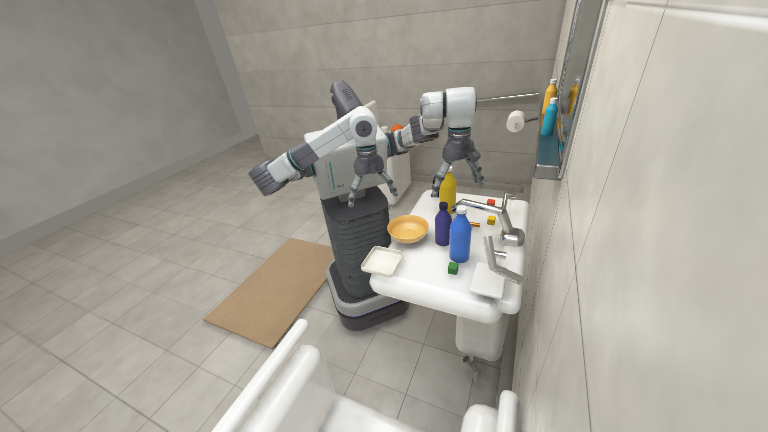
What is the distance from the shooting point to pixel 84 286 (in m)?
2.505

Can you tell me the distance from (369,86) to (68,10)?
11.964 ft

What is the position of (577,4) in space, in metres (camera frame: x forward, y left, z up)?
(1.256, -0.801, 0.876)

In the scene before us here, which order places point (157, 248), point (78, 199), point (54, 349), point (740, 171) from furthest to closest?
point (78, 199)
point (157, 248)
point (54, 349)
point (740, 171)

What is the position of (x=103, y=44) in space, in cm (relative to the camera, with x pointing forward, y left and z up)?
(381.6, 352.8, 215.7)

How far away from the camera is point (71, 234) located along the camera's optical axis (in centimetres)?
323.5

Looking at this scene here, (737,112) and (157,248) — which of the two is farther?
(157,248)

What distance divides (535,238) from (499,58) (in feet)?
5.822

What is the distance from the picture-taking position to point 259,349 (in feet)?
6.079

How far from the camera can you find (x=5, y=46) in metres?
3.120

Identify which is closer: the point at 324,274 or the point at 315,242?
the point at 324,274

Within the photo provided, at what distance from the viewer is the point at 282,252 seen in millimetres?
2588

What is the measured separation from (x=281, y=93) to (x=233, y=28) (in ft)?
2.710

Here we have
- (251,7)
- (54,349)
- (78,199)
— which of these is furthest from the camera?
(78,199)

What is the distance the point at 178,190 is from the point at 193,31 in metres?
2.741

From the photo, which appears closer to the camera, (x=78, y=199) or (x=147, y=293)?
(x=147, y=293)

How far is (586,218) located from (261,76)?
3.946 metres

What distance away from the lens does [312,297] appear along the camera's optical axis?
2.141 m

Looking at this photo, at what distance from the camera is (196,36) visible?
190.06 inches

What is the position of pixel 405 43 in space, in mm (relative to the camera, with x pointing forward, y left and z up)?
(2776, -197, 1578)

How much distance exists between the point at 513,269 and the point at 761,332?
94.3 cm

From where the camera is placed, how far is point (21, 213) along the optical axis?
11.145ft

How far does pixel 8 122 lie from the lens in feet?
10.544
